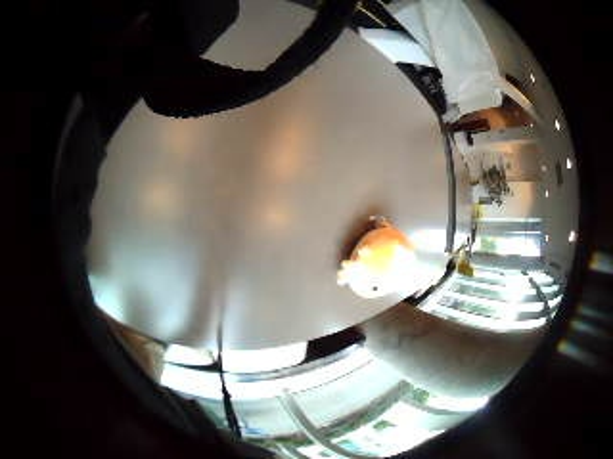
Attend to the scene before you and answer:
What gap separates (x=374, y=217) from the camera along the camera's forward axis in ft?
0.644
